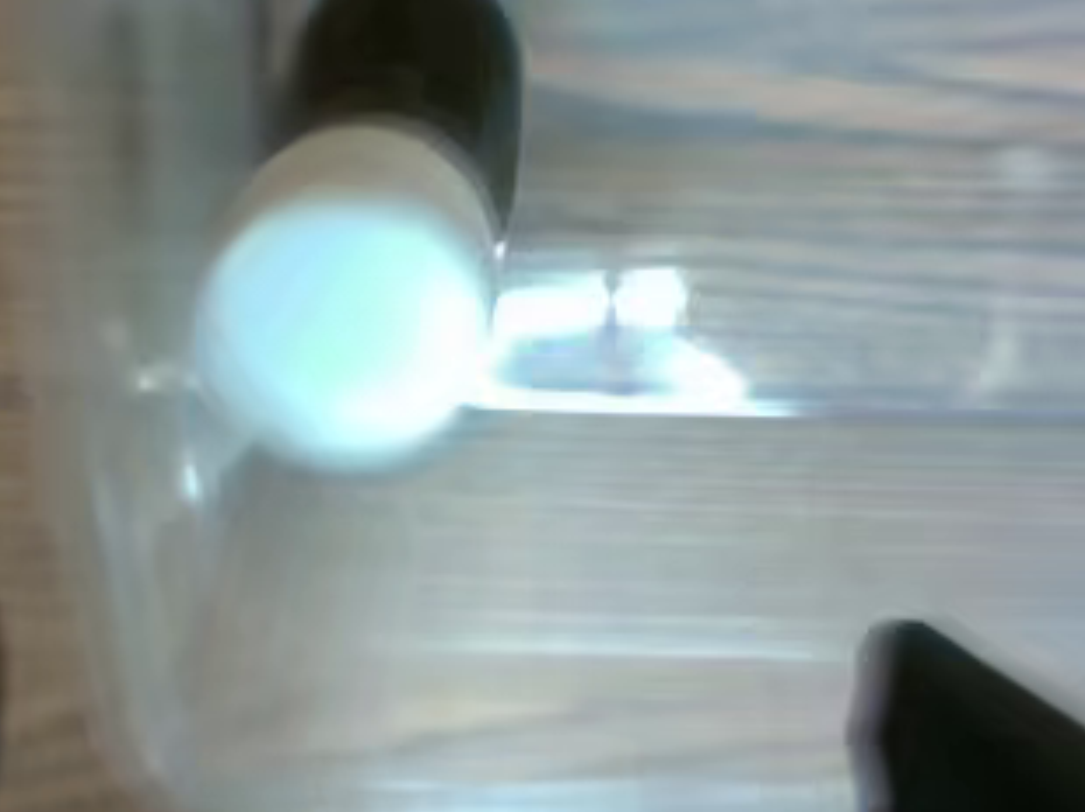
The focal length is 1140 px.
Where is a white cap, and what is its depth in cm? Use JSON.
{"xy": [355, 271], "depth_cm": 14.0}
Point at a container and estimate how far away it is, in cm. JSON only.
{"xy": [1016, 327], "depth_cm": 23.8}
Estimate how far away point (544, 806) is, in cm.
29.8
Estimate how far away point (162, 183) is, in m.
0.229
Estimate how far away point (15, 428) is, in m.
0.253
